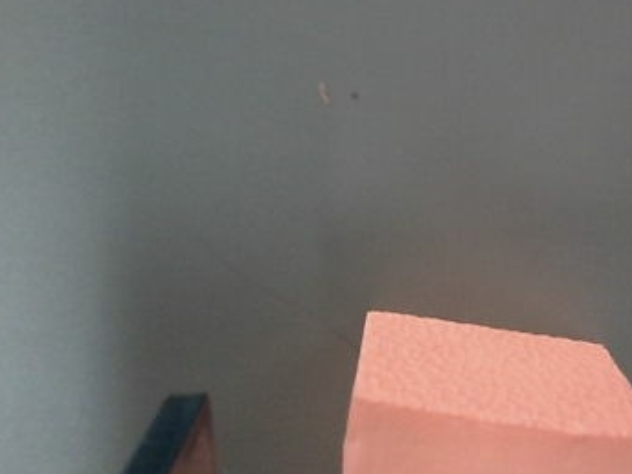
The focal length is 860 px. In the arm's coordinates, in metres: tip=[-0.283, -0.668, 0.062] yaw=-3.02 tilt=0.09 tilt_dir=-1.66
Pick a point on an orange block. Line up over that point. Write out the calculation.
Orange block: pixel (507, 456)
Going straight down, the gripper lands at: (467, 419)
Offset right in the image ≈ 0.006 m
Offset up in the image ≈ -0.006 m
Image right, in the arm's axes = (cos(yaw), sin(yaw)) = (cos(-3.02), sin(-3.02)) = (-0.993, -0.121)
Image up, in the arm's axes = (-sin(yaw), cos(yaw)) = (0.121, -0.993)
Move = offset right × image right + offset up × image up = 0.006 × (-0.993, -0.121) + (-0.006) × (0.121, -0.993) = (-0.007, 0.005) m
Target = tip + move = (-0.283, -0.668) + (-0.007, 0.005) = (-0.290, -0.663) m
Distance to move = √((-0.007)² + 0.005²) = 0.009 m
Lined up already (within 0.02 m)? 0.009 < 0.02, so yes
